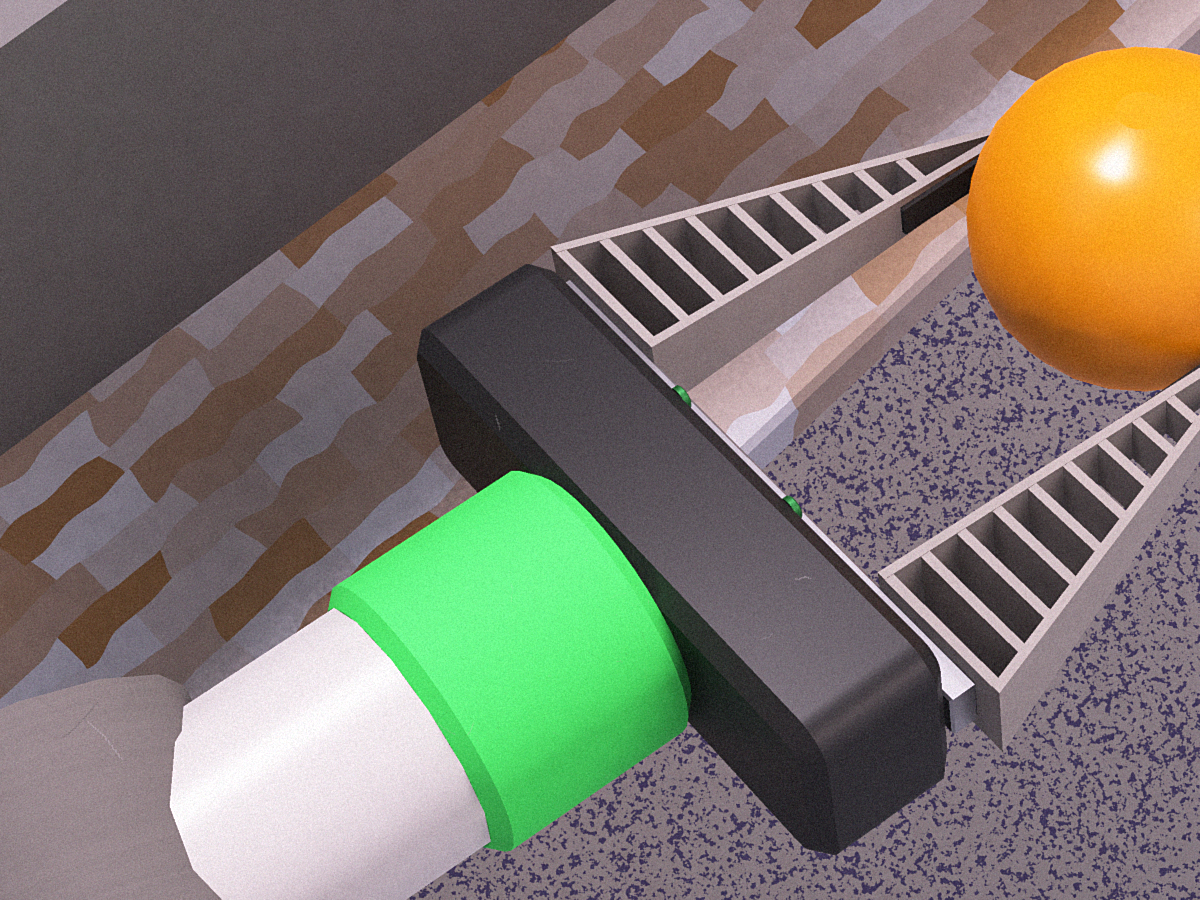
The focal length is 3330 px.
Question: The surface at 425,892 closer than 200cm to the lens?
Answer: Yes

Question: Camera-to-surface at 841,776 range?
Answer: 58.2cm

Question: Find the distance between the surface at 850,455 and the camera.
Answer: 146.0cm

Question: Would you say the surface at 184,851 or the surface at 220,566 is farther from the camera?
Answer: The surface at 220,566

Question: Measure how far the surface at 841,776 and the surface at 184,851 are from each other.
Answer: 11.5cm

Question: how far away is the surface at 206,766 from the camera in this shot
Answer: 58.0cm

